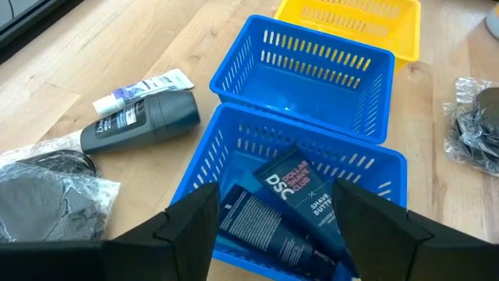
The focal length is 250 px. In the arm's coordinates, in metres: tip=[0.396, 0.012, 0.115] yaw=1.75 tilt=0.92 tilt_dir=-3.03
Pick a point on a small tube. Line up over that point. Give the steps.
Small tube: pixel (144, 88)
Spot straight below the gripper: (253, 237)
Error right in the image ≈ -0.114 m
Error up in the image ≈ 0.148 m
Image right, in the arm's axes = (cos(yaw), sin(yaw)) = (cos(1.75), sin(1.75)) = (-0.178, 0.984)
Image up, in the arm's axes = (-sin(yaw), cos(yaw)) = (-0.984, -0.178)
Move = error right * image right + error up * image up = -0.114 * (-0.178, 0.984) + 0.148 * (-0.984, -0.178) = (-0.125, -0.139) m
Target = tip + move = (0.396, 0.012) + (-0.125, -0.139) = (0.271, -0.127) m
Distance to move = sqrt((-0.125)^2 + (-0.139)^2) = 0.187 m
Lined up before the move (within 0.02 m)? 0.187 >= 0.02, so no
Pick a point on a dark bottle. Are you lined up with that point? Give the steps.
Dark bottle: pixel (140, 123)
Spot straight below the gripper: (253, 237)
Error right in the image ≈ -0.099 m
Error up in the image ≈ 0.088 m
Image right, in the arm's axes = (cos(yaw), sin(yaw)) = (cos(1.75), sin(1.75)) = (-0.178, 0.984)
Image up, in the arm's axes = (-sin(yaw), cos(yaw)) = (-0.984, -0.178)
Move = error right * image right + error up * image up = -0.099 * (-0.178, 0.984) + 0.088 * (-0.984, -0.178) = (-0.069, -0.113) m
Target = tip + move = (0.396, 0.012) + (-0.069, -0.113) = (0.327, -0.101) m
Distance to move = sqrt((-0.069)^2 + (-0.113)^2) = 0.132 m
Lined up (within 0.02 m)? 0.132 >= 0.02, so no
